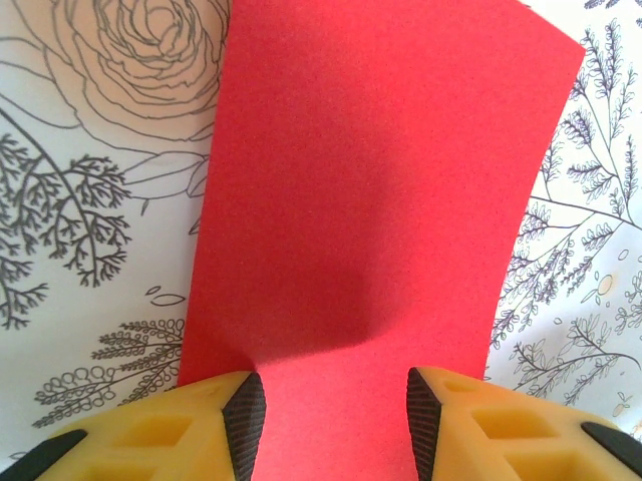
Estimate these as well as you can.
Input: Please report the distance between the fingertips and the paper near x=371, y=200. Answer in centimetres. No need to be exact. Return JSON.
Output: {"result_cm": 4}
